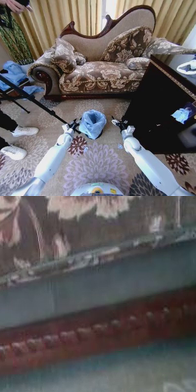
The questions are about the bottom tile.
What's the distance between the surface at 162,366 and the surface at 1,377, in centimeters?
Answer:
43.6 cm
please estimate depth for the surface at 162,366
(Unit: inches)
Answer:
33.6 in
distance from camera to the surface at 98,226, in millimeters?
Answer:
629 mm
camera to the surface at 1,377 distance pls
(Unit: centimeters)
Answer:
88.0 cm
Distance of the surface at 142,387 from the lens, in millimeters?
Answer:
800 mm
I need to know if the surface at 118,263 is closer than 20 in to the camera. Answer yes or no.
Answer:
No
